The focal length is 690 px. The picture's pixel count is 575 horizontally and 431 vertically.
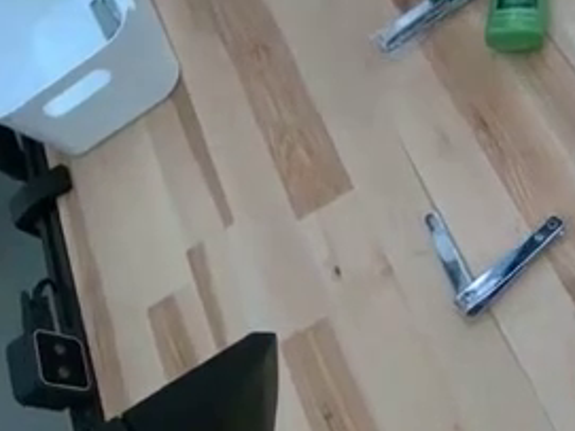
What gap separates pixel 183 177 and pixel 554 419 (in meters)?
0.326

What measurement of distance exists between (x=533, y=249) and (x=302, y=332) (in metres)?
0.158

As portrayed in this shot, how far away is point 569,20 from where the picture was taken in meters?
0.448

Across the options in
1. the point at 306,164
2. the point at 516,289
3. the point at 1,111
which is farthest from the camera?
the point at 1,111

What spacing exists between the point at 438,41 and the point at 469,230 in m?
0.148

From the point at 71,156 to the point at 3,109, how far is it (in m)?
0.070

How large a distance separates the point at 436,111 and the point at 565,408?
0.214 metres

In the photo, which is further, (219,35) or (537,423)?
(219,35)

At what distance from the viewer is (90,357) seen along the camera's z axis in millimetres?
524

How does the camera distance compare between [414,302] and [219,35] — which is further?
[219,35]

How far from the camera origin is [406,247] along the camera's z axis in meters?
0.442

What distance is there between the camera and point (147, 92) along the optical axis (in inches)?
22.59

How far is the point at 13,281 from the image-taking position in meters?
1.772

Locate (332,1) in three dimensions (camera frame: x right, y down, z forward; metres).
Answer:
(0.037, -0.168, 0.548)

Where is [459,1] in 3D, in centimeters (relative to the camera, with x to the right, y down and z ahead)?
(12.4, -15.3, 48.9)

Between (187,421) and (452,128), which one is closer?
(187,421)

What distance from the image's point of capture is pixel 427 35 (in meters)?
0.496

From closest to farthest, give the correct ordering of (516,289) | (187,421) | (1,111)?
(187,421) → (516,289) → (1,111)

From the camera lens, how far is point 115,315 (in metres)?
0.530

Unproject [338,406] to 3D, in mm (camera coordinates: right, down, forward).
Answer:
(32, 119, 424)

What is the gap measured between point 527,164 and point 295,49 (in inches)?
8.33

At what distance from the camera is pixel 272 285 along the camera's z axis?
47.8cm

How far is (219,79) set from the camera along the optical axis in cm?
57.1
